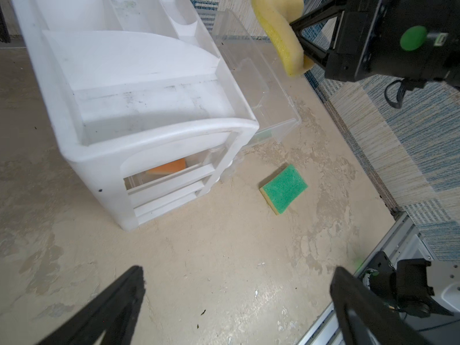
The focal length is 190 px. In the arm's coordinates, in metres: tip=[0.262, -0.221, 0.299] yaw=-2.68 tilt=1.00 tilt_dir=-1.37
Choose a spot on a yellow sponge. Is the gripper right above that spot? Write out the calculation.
Yellow sponge: pixel (281, 32)
Where the gripper would land: (177, 276)
Offset right in the picture: about 0.048 m
Offset up in the picture: about 0.222 m
Picture right, in the arm's axes = (cos(yaw), sin(yaw)) = (cos(-2.68), sin(-2.68)) = (-0.895, -0.445)
Picture up, in the arm's axes = (-sin(yaw), cos(yaw)) = (0.445, -0.895)
Move = offset right * picture right + offset up * picture up = 0.048 * (-0.895, -0.445) + 0.222 * (0.445, -0.895) = (0.056, -0.220) m
Target = tip + move = (0.262, -0.221) + (0.056, -0.220) = (0.318, -0.441) m
Length of the move = sqrt(0.056^2 + (-0.220)^2) = 0.227 m
Lined up (within 0.02 m)? 0.227 >= 0.02, so no
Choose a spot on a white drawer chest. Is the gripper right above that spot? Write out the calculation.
White drawer chest: pixel (140, 98)
Where the gripper would land: (177, 276)
Offset right in the picture: about -0.080 m
Offset up in the picture: about 0.148 m
Picture right, in the arm's axes = (cos(yaw), sin(yaw)) = (cos(-2.68), sin(-2.68)) = (-0.895, -0.445)
Picture up, in the arm's axes = (-sin(yaw), cos(yaw)) = (0.445, -0.895)
Move = offset right * picture right + offset up * picture up = -0.080 * (-0.895, -0.445) + 0.148 * (0.445, -0.895) = (0.137, -0.097) m
Target = tip + move = (0.262, -0.221) + (0.137, -0.097) = (0.399, -0.318) m
Length of the move = sqrt(0.137^2 + (-0.097)^2) = 0.168 m
Lined up (within 0.02 m)? 0.168 >= 0.02, so no
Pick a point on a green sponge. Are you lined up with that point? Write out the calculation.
Green sponge: pixel (285, 188)
Where the gripper would land: (177, 276)
Offset right in the picture: about 0.222 m
Offset up in the picture: about 0.174 m
Picture right, in the arm's axes = (cos(yaw), sin(yaw)) = (cos(-2.68), sin(-2.68)) = (-0.895, -0.445)
Picture up, in the arm's axes = (-sin(yaw), cos(yaw)) = (0.445, -0.895)
Move = offset right * picture right + offset up * picture up = 0.222 * (-0.895, -0.445) + 0.174 * (0.445, -0.895) = (-0.121, -0.255) m
Target = tip + move = (0.262, -0.221) + (-0.121, -0.255) = (0.141, -0.476) m
Length of the move = sqrt((-0.121)^2 + (-0.255)^2) = 0.282 m
Lined up (within 0.02 m)? 0.282 >= 0.02, so no
